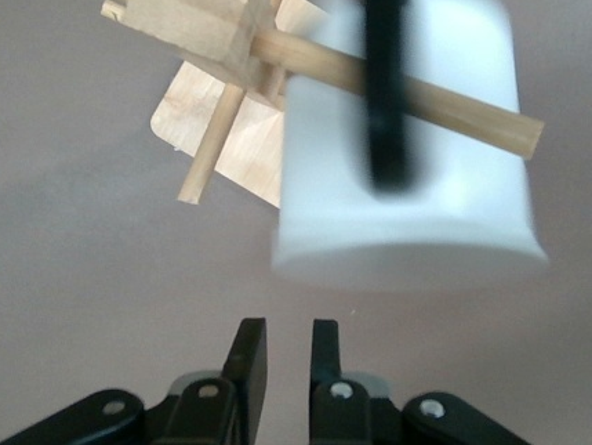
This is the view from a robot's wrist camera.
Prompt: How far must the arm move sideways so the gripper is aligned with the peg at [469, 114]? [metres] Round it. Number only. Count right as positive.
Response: 0.05

